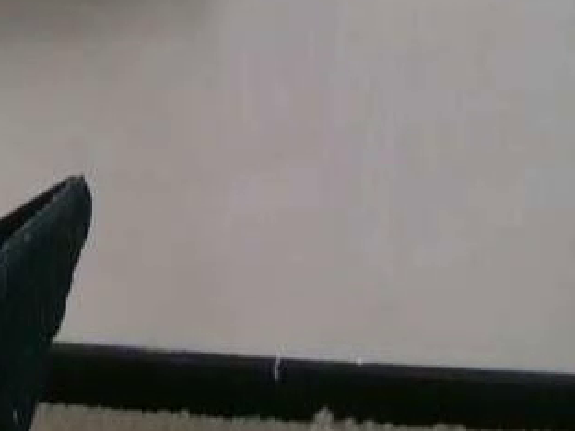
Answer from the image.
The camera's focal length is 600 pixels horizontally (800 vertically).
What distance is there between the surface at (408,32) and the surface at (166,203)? I get 8.5 inches.
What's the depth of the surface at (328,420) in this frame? Close to 21.9 inches.
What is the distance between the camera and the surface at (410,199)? The camera is 19.0 inches from the surface at (410,199).
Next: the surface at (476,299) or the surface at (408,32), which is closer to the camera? Pretty sure it's the surface at (408,32).
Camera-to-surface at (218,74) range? Close to 17.5 inches.
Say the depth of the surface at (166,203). The surface at (166,203) sits about 19.2 inches away.
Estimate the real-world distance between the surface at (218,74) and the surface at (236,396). The distance is about 9.0 inches.
